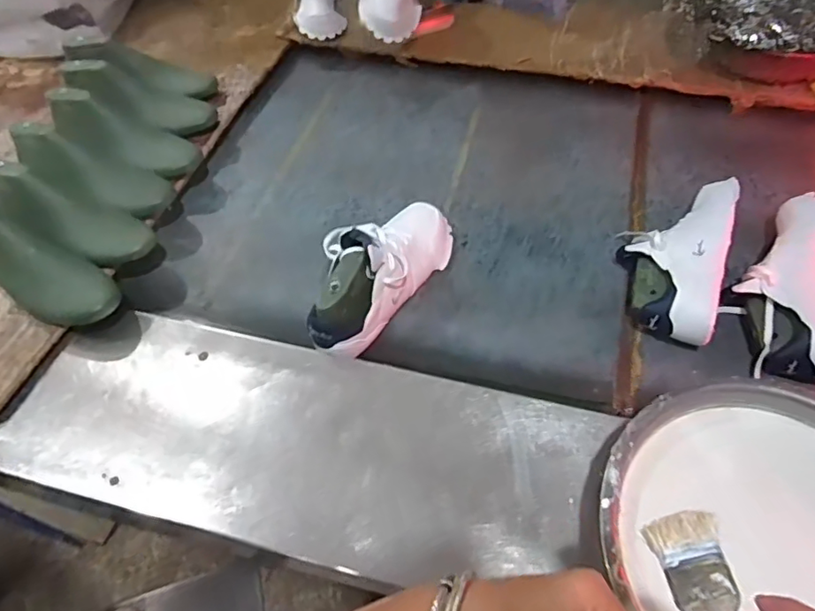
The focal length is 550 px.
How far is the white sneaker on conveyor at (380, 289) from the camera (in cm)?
78.5
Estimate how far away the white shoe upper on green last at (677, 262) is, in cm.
79.9
